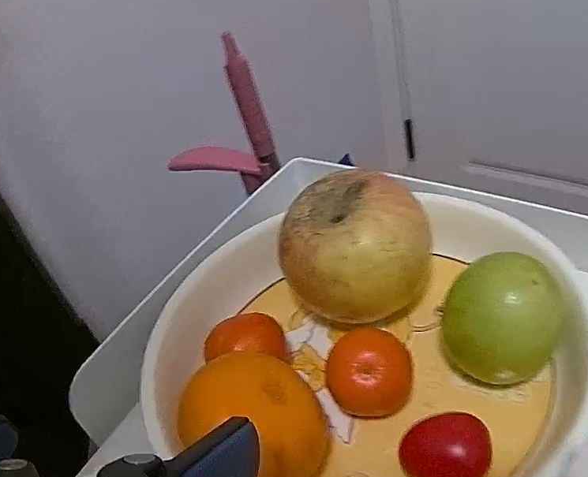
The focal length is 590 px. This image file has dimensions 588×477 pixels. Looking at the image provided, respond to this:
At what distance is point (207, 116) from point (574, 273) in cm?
79.2

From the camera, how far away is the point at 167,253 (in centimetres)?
95.3

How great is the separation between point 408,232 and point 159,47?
69.7 centimetres

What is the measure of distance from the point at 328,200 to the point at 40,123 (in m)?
0.57

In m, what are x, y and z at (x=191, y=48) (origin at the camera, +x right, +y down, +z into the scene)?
(-0.171, -0.298, 0.891)

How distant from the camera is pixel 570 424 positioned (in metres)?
0.20

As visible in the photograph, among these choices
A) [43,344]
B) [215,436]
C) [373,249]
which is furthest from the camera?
[43,344]

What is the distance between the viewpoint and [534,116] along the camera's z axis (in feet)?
3.87

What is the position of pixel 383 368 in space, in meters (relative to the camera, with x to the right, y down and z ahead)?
(0.035, 0.052, 0.230)

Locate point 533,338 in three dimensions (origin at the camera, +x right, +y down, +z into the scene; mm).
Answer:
(94, 39, 216)

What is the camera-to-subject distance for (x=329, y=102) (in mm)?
1226

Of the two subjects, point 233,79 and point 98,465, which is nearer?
point 98,465

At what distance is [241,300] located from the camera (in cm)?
31.2

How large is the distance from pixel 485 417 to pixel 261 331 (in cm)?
10.5

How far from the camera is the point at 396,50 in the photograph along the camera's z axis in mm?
1286

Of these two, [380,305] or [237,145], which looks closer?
[380,305]

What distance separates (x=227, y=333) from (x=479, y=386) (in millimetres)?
115

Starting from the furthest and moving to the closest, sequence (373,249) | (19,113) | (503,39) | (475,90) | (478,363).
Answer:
(475,90) → (503,39) → (19,113) → (373,249) → (478,363)

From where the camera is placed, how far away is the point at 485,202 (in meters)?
0.30

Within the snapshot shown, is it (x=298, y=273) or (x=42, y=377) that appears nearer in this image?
(x=298, y=273)

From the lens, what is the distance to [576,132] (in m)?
1.14

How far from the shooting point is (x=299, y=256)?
264 mm

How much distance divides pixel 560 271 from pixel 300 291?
0.12 m
